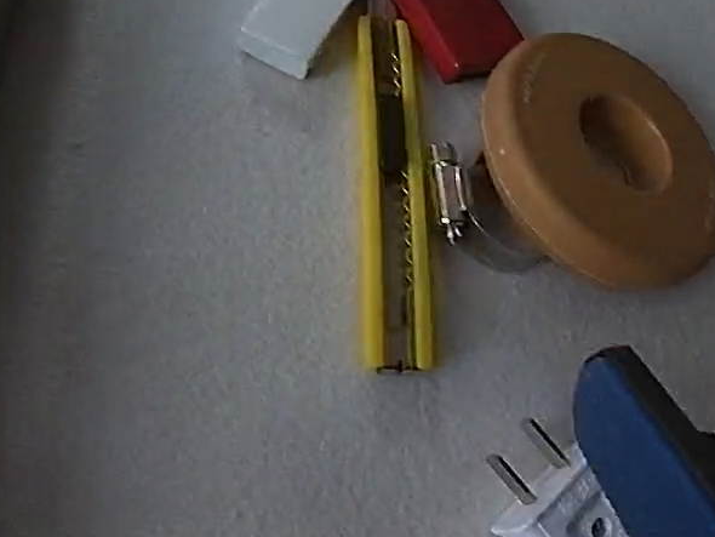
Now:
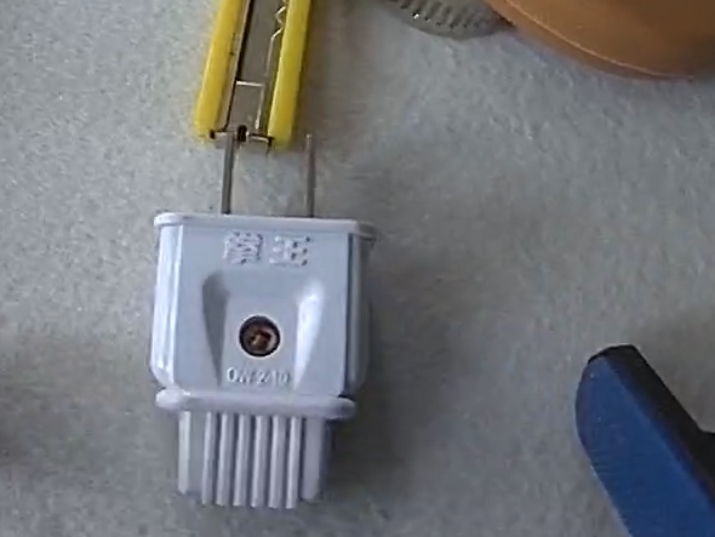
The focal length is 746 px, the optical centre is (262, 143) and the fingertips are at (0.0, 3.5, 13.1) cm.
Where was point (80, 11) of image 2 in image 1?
[249, 269]
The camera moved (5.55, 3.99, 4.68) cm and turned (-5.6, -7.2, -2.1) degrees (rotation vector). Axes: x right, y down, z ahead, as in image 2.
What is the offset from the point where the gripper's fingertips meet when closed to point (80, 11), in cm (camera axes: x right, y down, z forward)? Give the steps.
Same point in image 1: (249, 269)
Lens distortion: small
Corrected for the turn = (249, 269) rotated by (5.6, 7.2, 2.1) degrees = (339, 197)
Shift in x = 339 - 80 = 259 px
Pixels from centre = 339 - 262 = 77 px
Depth = (focal length × move right - pixels from centre × move ahead) / shift = (746 × 5.55 - 77 × 4.68) / 259 = (4140.3 - 360.36) / 259 = 3779.94 / 259 = 14.6 cm
Right of the camera ≈ -3.7 cm
Down from the camera ≈ -2.7 cm
Offset = (right, down, depth) - fingertips = (-3.7, -2.7, 14.6) - (0.0, 3.5, 13.1) = (-3.7, -6.2, 1.5) cm
Would the fingertips close on that exact spot? no
